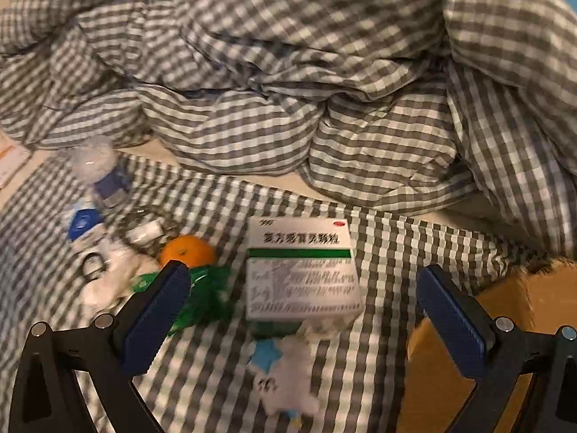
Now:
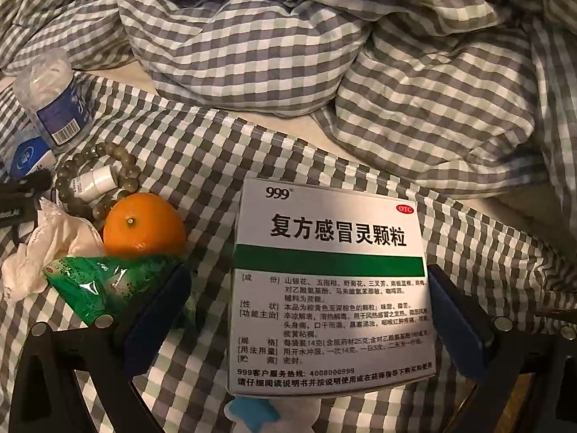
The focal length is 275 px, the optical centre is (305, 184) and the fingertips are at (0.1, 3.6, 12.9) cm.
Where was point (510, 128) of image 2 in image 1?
[436, 155]
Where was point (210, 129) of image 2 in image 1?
[223, 190]
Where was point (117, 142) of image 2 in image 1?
[157, 204]
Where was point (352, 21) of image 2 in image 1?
[309, 103]
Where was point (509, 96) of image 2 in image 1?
[433, 131]
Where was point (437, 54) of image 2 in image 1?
[376, 111]
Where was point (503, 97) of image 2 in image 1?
[428, 133]
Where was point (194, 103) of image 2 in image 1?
[209, 172]
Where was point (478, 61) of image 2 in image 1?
[406, 110]
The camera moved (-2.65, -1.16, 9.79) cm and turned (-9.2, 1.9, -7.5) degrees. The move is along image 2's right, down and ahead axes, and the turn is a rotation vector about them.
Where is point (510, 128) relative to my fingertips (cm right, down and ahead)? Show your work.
Match in image 1: (436, 155)
Lens distortion: too large to triangulate
Depth ≈ 17.6 cm
Right of the camera ≈ 16.9 cm
Down from the camera ≈ -4.6 cm
Offset = (right, down, depth) - fingertips = (16.9, -4.6, 17.6) - (0.1, 3.6, 12.9) = (16.8, -8.2, 4.7) cm
If I closed now, would that point be between the fingertips? no
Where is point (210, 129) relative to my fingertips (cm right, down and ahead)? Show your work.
Match in image 1: (223, 190)
Lens distortion: small
Corrected for the turn = (223, 190) rotated by (9.2, -1.9, 7.5) degrees = (215, 134)
Parallax in x = 215 - 210 = 5 px, too small to triangulate
Depth ≈ 22.1 cm
Right of the camera ≈ -8.1 cm
Down from the camera ≈ -4.7 cm
Offset = (right, down, depth) - fingertips = (-8.1, -4.7, 22.1) - (0.1, 3.6, 12.9) = (-8.2, -8.3, 9.2) cm
If I closed now, would that point be between the fingertips? no
